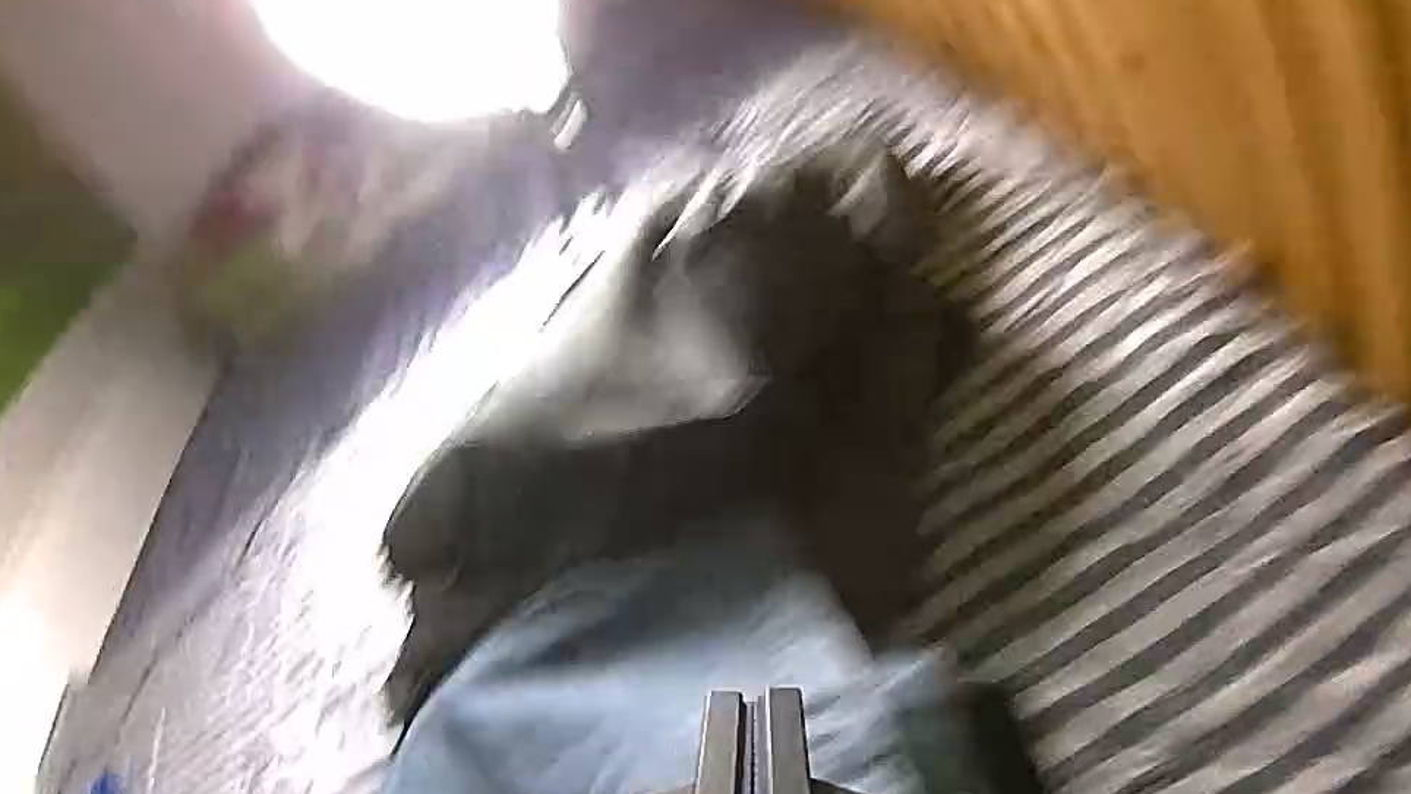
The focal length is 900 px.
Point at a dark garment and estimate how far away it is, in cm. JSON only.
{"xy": [758, 355], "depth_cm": 39.8}
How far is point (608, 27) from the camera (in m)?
1.27
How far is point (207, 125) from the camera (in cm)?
152.8
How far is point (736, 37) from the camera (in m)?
0.91
